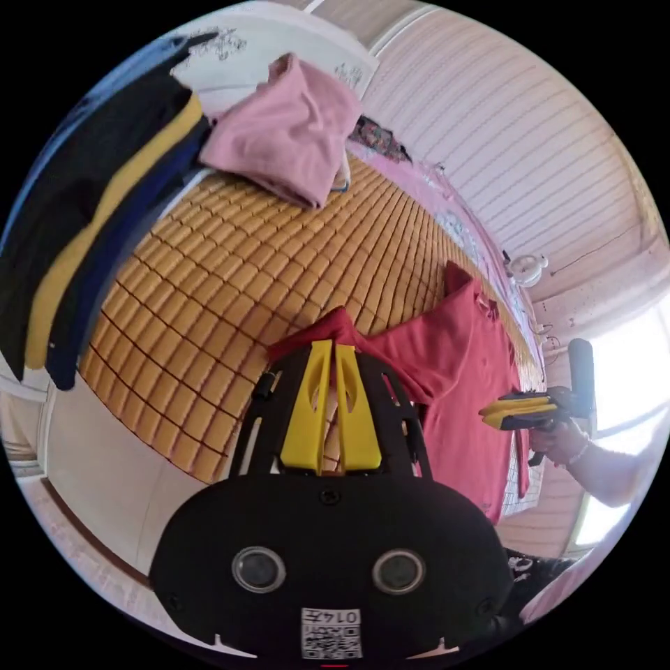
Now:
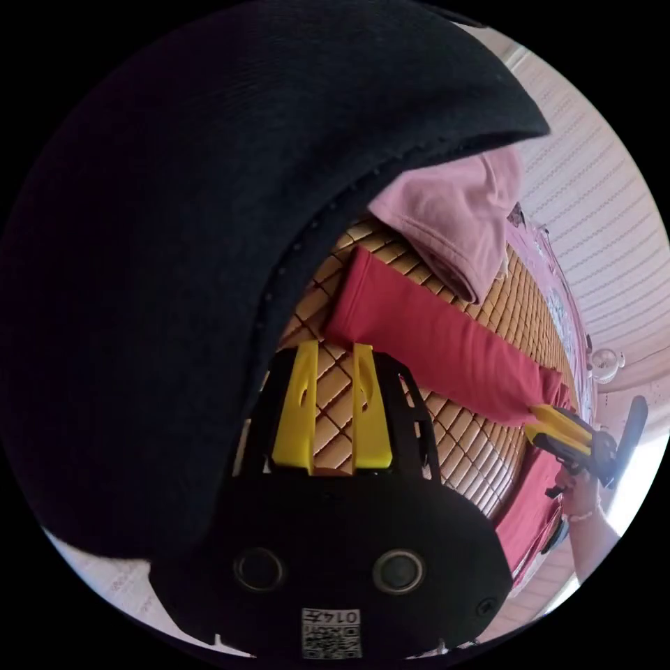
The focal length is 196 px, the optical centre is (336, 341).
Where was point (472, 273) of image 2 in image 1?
[298, 180]
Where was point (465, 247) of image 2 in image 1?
[285, 163]
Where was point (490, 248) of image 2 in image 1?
[316, 161]
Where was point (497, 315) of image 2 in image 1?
[356, 218]
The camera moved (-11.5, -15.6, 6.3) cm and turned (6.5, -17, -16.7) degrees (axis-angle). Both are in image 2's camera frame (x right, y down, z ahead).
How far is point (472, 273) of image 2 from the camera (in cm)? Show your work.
Same point in image 1: (298, 180)
Lens distortion: too large to triangulate
Estimated depth: about 27.1 cm
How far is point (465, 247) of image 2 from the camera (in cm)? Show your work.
Same point in image 1: (285, 163)
Lens distortion: too large to triangulate
Estimated depth: about 25.1 cm
